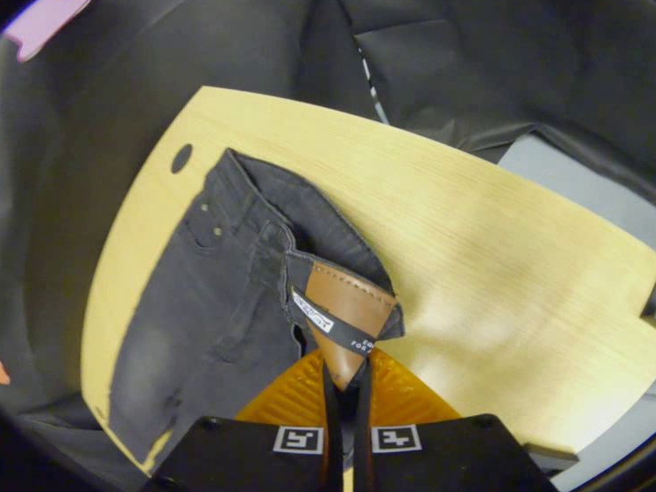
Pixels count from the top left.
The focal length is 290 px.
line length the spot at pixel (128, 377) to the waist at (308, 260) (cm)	42.1
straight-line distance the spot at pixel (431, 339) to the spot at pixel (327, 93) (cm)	69.9
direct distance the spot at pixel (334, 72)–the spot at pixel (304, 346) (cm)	71.7
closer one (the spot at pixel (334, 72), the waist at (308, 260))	waist at (308, 260)
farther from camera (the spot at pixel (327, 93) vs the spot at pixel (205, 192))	spot at pixel (327, 93)
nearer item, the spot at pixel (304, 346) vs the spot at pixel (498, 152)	spot at pixel (304, 346)
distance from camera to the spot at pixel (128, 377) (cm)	31.8
